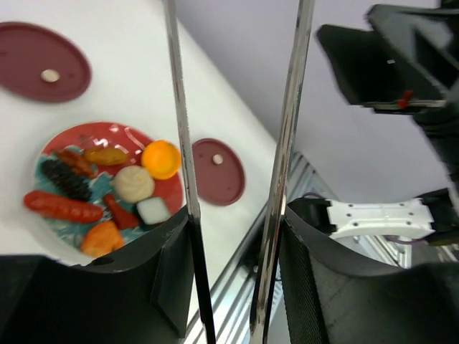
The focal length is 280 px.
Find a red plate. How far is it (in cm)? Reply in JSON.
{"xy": [88, 135], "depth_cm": 41.7}
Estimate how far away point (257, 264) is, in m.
0.540
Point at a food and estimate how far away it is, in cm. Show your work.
Position in the image: (51, 206)
Opposite edges: (60, 218), (65, 198)
Size in pixels = √((65 - 60)² + (218 - 198)²) = 21 px
Physical size ≈ 2.6 cm
Depth = focal length × physical size / size in pixels = 280 × 2.6 / 21 = 34.7 cm
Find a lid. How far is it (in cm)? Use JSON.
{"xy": [44, 68], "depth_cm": 43.2}
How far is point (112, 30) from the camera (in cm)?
55.5
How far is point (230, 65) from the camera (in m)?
0.749
